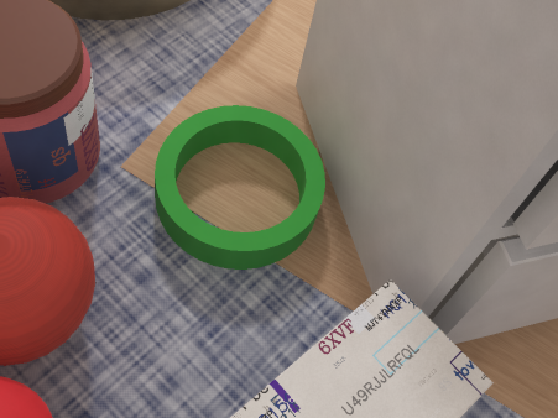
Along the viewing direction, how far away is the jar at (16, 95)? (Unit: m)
0.352 meters

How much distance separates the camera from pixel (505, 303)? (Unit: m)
0.369 meters

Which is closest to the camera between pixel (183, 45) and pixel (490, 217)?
Pixel (490, 217)

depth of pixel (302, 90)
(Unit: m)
0.491 meters

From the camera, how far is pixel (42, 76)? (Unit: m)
0.359 meters

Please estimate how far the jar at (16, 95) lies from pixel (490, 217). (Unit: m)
0.221 meters

